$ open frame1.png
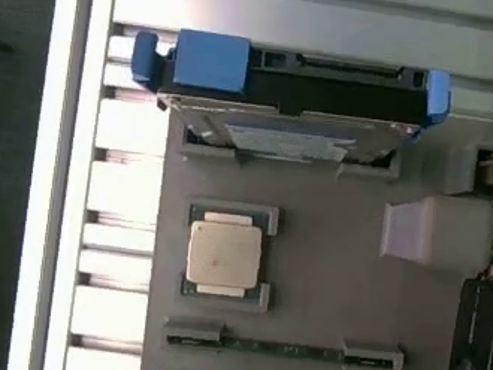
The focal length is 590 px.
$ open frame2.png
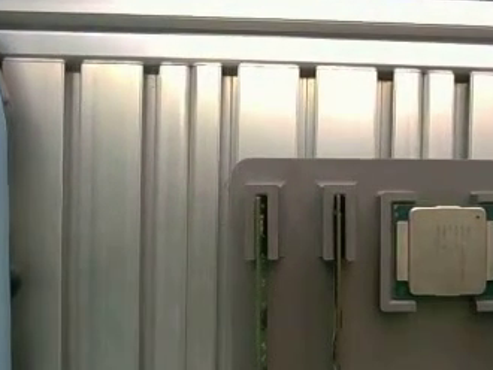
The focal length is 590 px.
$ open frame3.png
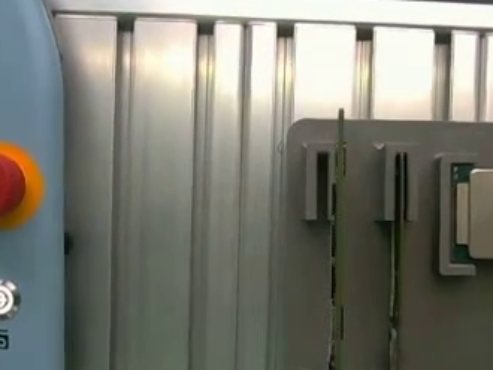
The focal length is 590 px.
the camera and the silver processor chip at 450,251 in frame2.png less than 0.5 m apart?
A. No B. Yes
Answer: B.
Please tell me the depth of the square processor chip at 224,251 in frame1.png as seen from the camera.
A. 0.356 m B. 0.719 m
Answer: A.
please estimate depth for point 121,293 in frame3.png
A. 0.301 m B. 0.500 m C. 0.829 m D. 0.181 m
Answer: A.
